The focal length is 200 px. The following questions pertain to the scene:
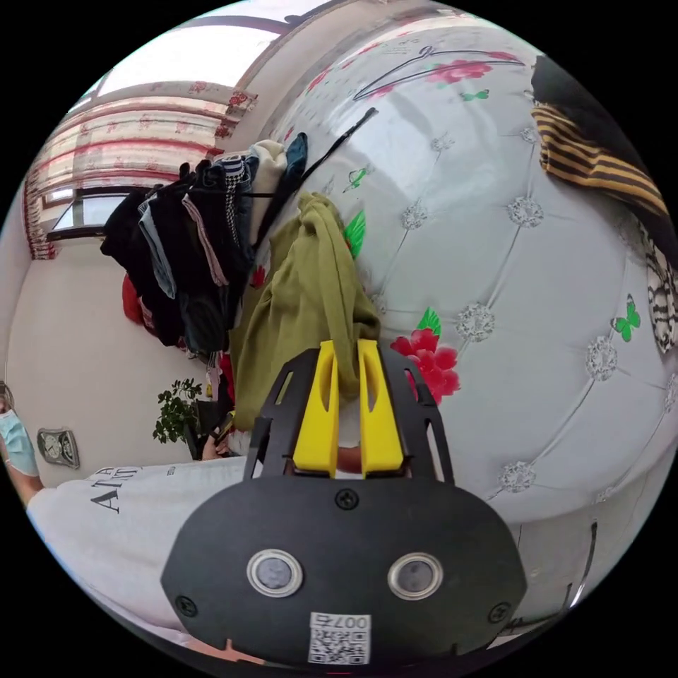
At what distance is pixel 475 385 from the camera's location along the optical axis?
0.17 metres

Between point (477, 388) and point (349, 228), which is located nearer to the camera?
point (477, 388)

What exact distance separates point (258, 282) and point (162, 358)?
5.039 ft

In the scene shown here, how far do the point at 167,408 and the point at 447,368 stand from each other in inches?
61.89

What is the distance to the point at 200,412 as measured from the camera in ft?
3.44

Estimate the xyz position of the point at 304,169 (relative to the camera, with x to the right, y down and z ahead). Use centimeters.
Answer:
(-10.8, -52.2, 45.1)

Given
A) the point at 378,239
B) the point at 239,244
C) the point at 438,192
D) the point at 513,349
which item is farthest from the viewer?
the point at 239,244

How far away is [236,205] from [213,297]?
0.44m

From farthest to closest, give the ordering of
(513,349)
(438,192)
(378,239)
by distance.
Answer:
1. (378,239)
2. (438,192)
3. (513,349)

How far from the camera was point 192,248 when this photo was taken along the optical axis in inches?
20.09

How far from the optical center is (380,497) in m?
0.04

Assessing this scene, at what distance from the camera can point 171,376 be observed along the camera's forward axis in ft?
4.45

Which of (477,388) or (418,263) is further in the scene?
(418,263)

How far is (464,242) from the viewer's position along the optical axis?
17.6 cm

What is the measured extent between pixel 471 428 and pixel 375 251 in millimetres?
263

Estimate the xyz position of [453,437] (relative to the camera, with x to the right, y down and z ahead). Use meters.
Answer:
(0.125, 0.103, 0.181)

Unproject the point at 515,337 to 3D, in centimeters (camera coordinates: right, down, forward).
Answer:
(16.5, -0.5, 14.2)

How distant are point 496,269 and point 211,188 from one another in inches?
26.24

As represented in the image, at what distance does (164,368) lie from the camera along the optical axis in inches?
52.70

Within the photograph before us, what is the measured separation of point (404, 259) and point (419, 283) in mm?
42

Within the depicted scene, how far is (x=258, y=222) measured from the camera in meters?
0.59

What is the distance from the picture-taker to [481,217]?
0.16m

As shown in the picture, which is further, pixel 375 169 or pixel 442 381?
pixel 375 169
